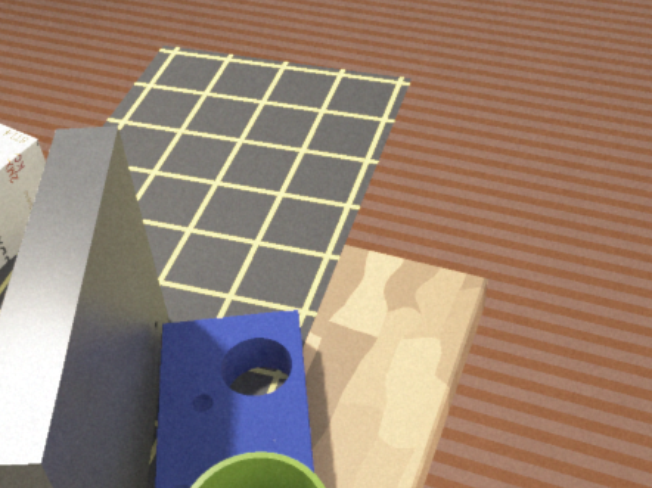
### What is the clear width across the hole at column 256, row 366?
1.6 inches

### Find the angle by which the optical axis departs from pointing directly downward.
44°

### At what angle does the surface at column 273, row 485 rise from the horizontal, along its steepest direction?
82°

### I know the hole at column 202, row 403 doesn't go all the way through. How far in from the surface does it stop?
0.2 inches

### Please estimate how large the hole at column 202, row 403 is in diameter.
0.5 inches

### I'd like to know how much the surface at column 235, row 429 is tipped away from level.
0°

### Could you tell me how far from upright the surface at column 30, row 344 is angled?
90°

